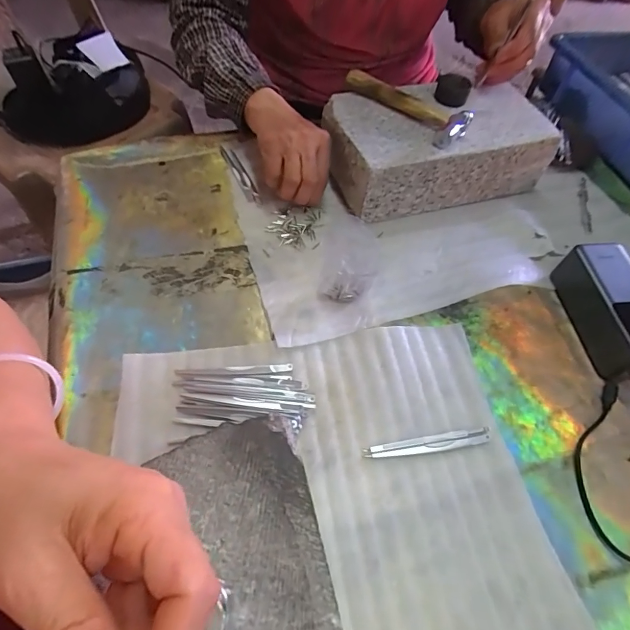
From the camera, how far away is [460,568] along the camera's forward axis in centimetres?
28.6

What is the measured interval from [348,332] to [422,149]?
0.708ft

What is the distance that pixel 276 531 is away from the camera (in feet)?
0.793

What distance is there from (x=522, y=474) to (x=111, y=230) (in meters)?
0.472

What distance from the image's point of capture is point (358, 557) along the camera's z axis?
284 mm

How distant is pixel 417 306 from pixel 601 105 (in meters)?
0.452

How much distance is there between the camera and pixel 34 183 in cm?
70.2

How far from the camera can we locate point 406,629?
0.265m

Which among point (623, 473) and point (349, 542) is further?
point (623, 473)

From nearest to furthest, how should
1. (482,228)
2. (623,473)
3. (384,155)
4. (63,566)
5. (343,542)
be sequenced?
(63,566)
(343,542)
(623,473)
(384,155)
(482,228)

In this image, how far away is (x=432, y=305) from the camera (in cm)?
39.9

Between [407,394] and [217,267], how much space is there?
232 mm

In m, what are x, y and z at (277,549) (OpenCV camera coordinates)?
(-0.022, 0.140, 0.237)

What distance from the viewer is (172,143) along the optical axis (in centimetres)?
51.0

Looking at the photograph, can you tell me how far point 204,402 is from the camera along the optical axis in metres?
0.331

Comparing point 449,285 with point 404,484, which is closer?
point 404,484

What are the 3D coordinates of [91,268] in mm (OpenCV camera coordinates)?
(-232, -48, 410)

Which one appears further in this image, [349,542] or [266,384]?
[266,384]

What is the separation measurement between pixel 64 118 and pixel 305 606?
0.914 m

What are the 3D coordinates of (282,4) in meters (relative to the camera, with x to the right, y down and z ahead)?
(-0.046, -0.434, 0.555)

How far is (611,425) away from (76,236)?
0.556m

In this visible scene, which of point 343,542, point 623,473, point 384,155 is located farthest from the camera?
point 384,155

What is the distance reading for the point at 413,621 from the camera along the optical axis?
0.268 meters
